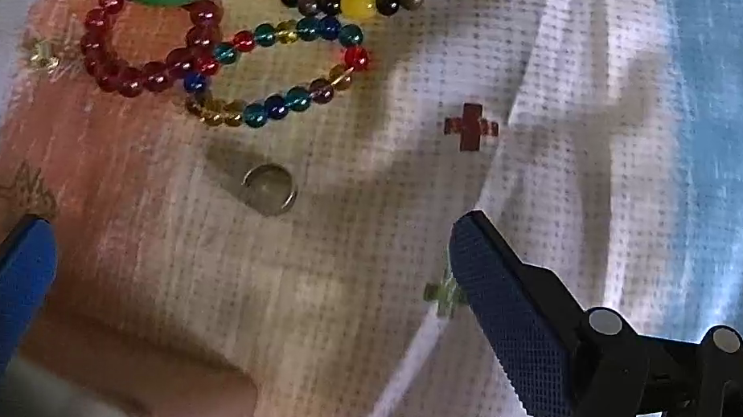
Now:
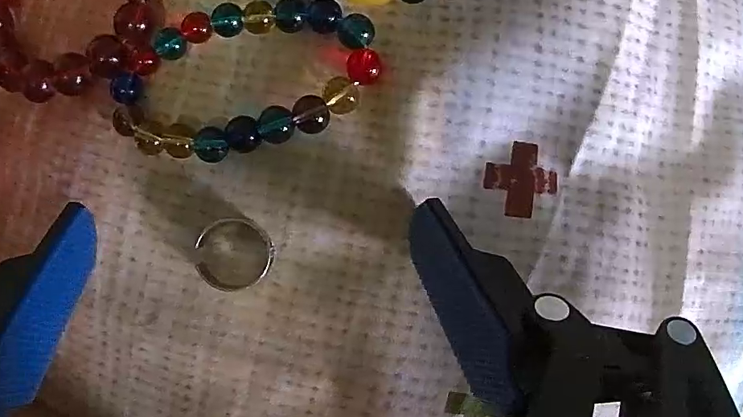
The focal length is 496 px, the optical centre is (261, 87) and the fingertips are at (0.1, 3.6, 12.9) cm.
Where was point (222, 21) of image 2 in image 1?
[261, 36]
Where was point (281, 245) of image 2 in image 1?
[302, 182]
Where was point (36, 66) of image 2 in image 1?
[127, 72]
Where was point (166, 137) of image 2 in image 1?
[223, 113]
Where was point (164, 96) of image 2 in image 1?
[222, 88]
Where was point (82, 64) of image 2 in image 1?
[163, 69]
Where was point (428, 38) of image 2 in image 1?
[400, 37]
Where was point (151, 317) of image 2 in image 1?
[209, 241]
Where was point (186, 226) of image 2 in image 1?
[236, 174]
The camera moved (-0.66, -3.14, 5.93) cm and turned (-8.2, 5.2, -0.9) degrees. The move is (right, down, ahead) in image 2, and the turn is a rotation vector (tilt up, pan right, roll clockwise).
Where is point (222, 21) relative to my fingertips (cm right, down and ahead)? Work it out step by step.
In image 1: (261, 36)
Lens distortion: small
Without the rotation = (261, 36) rotated by (8.2, -5.2, 0.9) degrees = (217, -38)
Shift in y = -38 - 21 = -59 px
Pixels from centre = -38 - 87 = -125 px
Depth = (focal length * move down - pixels from centre * move ahead) / shift = (496 * (-3.14) - (-125) * 5.93) / (-59) = (-1557.44 - (-741.25)) / (-59) = -816.19 / (-59) = 13.8 cm
Right of the camera = (x - centre x) * depth / focal length = (222 - 261) * 13.8 / 496 = -1.1 cm
Down from the camera = (y - centre y) * depth / focal length = (21 - 87) * 13.8 / 496 = -1.8 cm
From the fingertips = (right, down, depth) - fingertips = (-1.1, -1.8, 13.8) - (0.1, 3.6, 12.9) = (-1.2, -5.4, 0.9) cm
Would the fingertips close on that exact spot? no
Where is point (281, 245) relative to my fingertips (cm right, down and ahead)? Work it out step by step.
In image 1: (302, 182)
Lens distortion: small
Without the rotation = (302, 182) rotated by (8.2, -5.2, 0.9) degrees = (256, 110)
Shift in y = 110 - 245 = -135 px
Pixels from centre = 110 - 87 = 23 px
Depth = (focal length * move down - pixels from centre * move ahead) / shift = (496 * (-3.14) - 23 * 5.93) / (-135) = (-1557.44 - 136.39) / (-135) = -1693.83 / (-135) = 12.5 cm
Right of the camera ~ 0.5 cm
Down from the camera ~ 4.2 cm
From the fingertips = (right, down, depth) - fingertips = (0.5, 4.2, 12.5) - (0.1, 3.6, 12.9) = (0.4, 0.6, -0.4) cm
Would the fingertips close on that exact spot? yes
